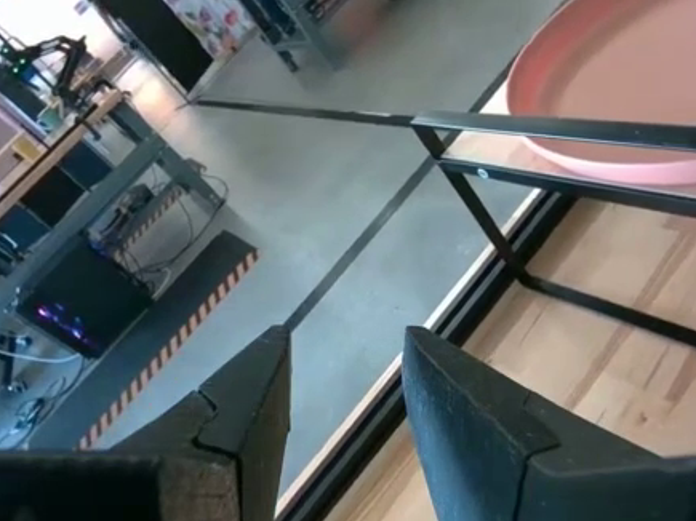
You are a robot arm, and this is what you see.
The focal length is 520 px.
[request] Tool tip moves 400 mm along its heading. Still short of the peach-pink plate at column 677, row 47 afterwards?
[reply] No.
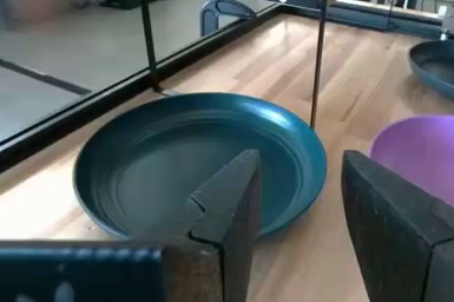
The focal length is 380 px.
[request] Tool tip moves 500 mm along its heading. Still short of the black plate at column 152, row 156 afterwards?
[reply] No.
